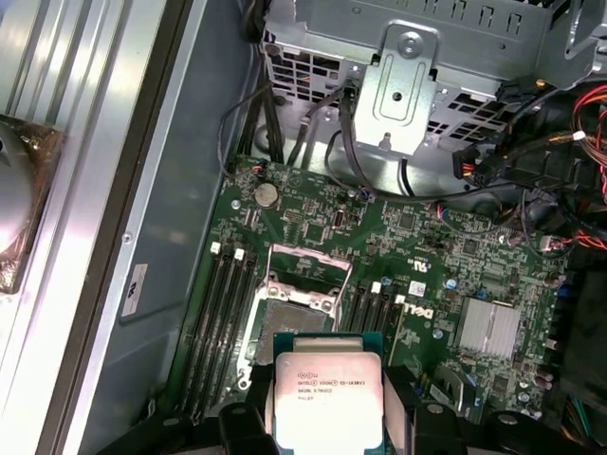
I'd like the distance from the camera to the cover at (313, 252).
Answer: 317 mm
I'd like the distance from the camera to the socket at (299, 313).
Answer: 317 mm
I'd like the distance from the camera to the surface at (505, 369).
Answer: 316 mm
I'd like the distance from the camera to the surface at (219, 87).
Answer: 257 mm
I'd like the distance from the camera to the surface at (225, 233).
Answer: 324 mm
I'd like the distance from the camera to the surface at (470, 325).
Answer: 307 mm
